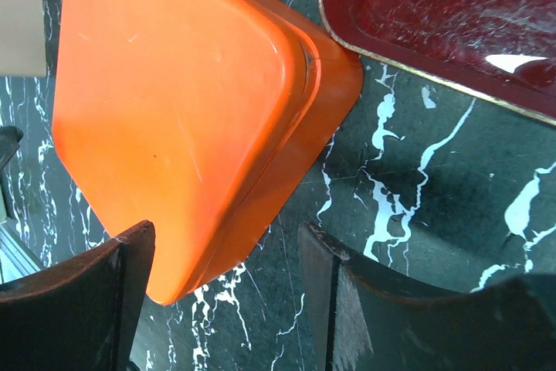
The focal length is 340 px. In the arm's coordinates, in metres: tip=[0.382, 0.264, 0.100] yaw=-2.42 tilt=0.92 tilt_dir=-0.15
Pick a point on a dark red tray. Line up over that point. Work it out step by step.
Dark red tray: at (486, 45)
Spot straight below the gripper: (312, 195)
Error right in the picture: about 0.080 m
Error up in the picture: about 0.079 m
Picture right, in the arm's axes = (cos(yaw), sin(yaw)) = (cos(-2.42), sin(-2.42)) = (-0.751, -0.661)
Picture up, in the arm's axes = (-sin(yaw), cos(yaw)) = (0.661, -0.751)
Move = error right * picture right + error up * picture up = 0.080 * (-0.751, -0.661) + 0.079 * (0.661, -0.751) = (-0.008, -0.112) m
Goal = tip + move = (0.382, 0.264) + (-0.008, -0.112) = (0.374, 0.152) m
Length of the move = sqrt((-0.008)^2 + (-0.112)^2) = 0.112 m
Lined up before moving (within 0.02 m)? 0.112 >= 0.02, so no
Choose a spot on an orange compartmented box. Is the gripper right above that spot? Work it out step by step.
Orange compartmented box: at (208, 85)
Spot straight below the gripper: (312, 195)
Error right in the picture: about -0.017 m
Error up in the picture: about 0.063 m
Picture right, in the arm's axes = (cos(yaw), sin(yaw)) = (cos(-2.42), sin(-2.42)) = (-0.751, -0.661)
Picture up, in the arm's axes = (-sin(yaw), cos(yaw)) = (0.661, -0.751)
Move = error right * picture right + error up * picture up = -0.017 * (-0.751, -0.661) + 0.063 * (0.661, -0.751) = (0.054, -0.036) m
Goal = tip + move = (0.382, 0.264) + (0.054, -0.036) = (0.436, 0.228) m
Length of the move = sqrt(0.054^2 + (-0.036)^2) = 0.065 m
Lined up (within 0.02 m)? 0.065 >= 0.02, so no
